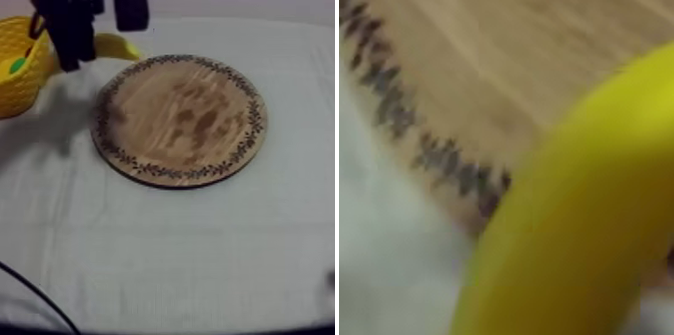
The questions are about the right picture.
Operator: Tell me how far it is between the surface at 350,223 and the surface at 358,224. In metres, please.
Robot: 0.006 metres.
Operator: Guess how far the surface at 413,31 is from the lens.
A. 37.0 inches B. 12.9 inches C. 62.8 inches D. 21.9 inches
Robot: B
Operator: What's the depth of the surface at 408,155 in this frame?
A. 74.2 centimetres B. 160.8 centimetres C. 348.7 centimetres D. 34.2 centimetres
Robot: D
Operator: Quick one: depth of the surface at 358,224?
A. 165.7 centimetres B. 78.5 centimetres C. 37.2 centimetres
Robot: C
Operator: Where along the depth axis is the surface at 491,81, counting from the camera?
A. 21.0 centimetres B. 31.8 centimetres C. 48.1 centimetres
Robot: B
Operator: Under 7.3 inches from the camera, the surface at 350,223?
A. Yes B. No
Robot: B
